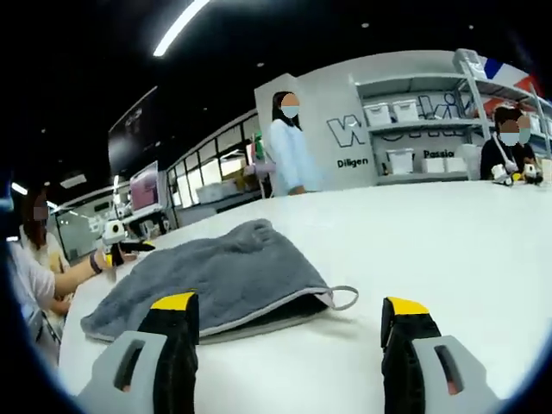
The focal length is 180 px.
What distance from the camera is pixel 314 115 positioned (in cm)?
248.6

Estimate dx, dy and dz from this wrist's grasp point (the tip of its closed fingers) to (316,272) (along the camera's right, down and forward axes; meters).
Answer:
(0.021, 0.008, 0.069)

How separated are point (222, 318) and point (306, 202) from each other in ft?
2.241

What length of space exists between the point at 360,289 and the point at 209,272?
0.652ft

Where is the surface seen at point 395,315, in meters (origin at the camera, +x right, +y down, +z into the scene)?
(0.056, 0.052, 0.073)

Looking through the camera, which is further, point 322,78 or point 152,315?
point 322,78

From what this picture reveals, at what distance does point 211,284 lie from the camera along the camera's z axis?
205 mm

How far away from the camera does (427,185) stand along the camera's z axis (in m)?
0.657

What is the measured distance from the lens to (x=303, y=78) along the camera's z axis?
7.761 feet

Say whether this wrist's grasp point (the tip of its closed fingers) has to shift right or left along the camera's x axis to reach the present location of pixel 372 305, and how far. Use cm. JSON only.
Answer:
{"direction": "right", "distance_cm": 6.7}

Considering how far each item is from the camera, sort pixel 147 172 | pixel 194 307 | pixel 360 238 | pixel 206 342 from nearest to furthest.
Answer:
1. pixel 194 307
2. pixel 206 342
3. pixel 360 238
4. pixel 147 172

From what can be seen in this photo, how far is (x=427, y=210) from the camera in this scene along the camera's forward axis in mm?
345

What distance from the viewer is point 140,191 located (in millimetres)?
800

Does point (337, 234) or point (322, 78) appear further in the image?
point (322, 78)

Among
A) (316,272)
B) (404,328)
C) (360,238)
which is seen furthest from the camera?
(360,238)

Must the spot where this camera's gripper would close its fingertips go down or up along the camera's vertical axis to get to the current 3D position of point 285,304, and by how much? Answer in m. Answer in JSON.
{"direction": "down", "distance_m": 0.031}

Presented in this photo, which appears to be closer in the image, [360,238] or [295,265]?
[295,265]

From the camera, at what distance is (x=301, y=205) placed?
2.421 ft

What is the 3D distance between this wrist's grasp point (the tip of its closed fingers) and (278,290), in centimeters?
5.2

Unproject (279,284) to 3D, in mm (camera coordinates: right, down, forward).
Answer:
(-8, 72, 183)

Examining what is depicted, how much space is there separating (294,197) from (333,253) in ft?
2.694

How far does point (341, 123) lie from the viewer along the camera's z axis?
2.351m

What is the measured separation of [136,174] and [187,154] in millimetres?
5284

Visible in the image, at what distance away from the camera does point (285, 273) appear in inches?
8.04

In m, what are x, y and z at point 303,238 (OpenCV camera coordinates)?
(0.031, 0.044, 0.358)

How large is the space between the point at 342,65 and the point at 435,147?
1809 millimetres

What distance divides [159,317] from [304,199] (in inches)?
33.64
